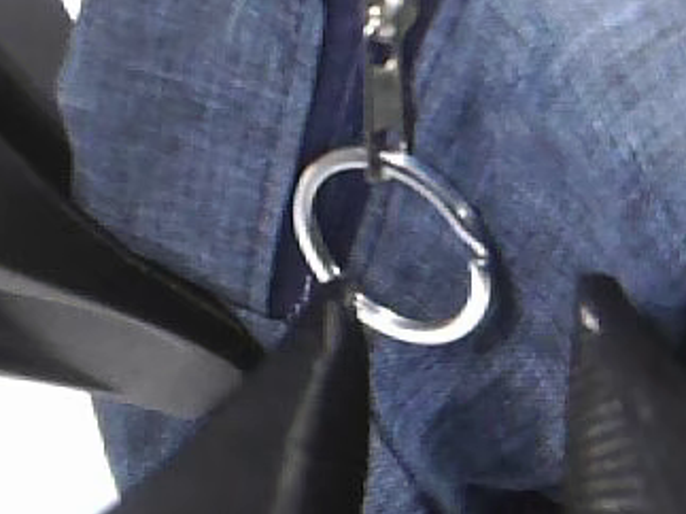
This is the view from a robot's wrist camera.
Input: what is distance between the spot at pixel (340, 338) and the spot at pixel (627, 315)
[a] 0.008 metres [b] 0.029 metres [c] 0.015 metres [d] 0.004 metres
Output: b
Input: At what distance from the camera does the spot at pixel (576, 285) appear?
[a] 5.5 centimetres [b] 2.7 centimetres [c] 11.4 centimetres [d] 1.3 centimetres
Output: c
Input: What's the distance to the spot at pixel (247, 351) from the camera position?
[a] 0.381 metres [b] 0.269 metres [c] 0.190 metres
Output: c
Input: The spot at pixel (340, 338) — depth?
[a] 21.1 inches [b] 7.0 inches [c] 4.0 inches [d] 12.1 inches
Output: c
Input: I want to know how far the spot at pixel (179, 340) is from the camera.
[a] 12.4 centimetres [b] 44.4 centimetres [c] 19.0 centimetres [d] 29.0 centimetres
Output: c
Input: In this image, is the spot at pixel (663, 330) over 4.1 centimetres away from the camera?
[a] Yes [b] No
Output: a
